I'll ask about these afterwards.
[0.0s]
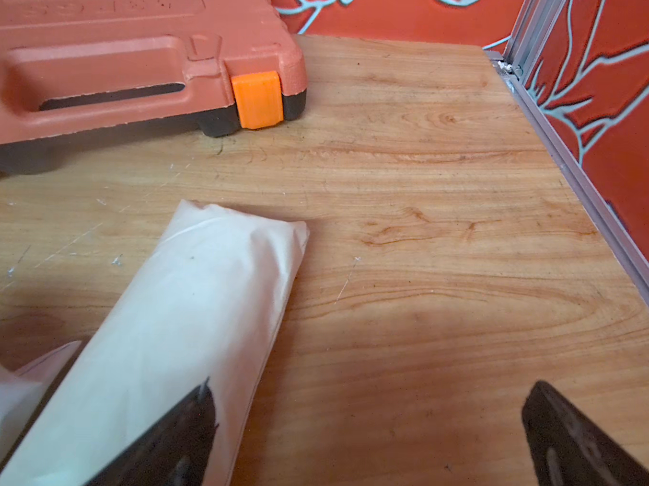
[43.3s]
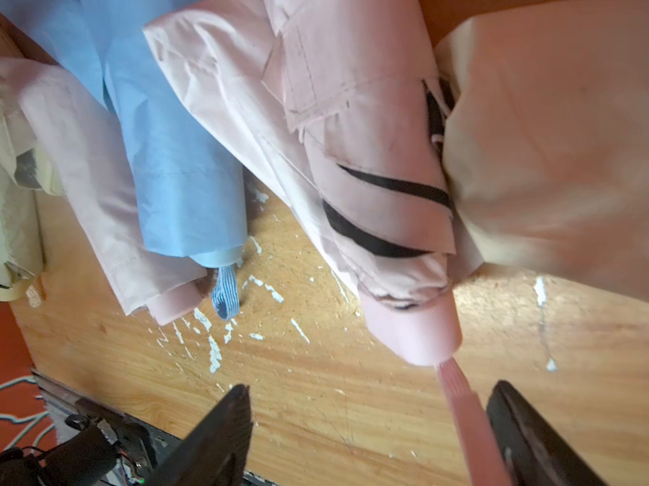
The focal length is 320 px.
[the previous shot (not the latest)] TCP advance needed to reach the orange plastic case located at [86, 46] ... 18 centimeters
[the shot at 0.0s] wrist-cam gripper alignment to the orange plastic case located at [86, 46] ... left by 20 centimeters, then up by 9 centimeters
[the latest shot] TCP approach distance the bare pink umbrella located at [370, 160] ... 4 centimeters
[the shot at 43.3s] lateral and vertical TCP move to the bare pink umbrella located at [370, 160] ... left by 0 centimeters, then up by 6 centimeters
